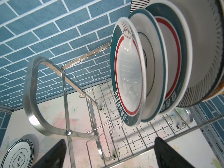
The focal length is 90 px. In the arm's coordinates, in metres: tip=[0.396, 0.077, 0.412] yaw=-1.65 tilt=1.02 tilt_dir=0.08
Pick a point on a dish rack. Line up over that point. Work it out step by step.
Dish rack: at (32, 94)
Where the gripper would land: (131, 147)
Error right in the picture: about -0.120 m
Error up in the picture: about 0.062 m
Picture right, in the arm's axes = (cos(yaw), sin(yaw)) = (cos(-1.65), sin(-1.65)) = (-0.079, -0.997)
Picture up, in the arm's axes = (-sin(yaw), cos(yaw)) = (0.997, -0.079)
Move = error right * picture right + error up * picture up = -0.120 * (-0.079, -0.997) + 0.062 * (0.997, -0.079) = (0.071, 0.115) m
Target = tip + move = (0.396, 0.077) + (0.071, 0.115) = (0.467, 0.192) m
Distance to move = sqrt(0.071^2 + 0.115^2) = 0.135 m
Lined up before the move (within 0.02 m)? 0.135 >= 0.02, so no
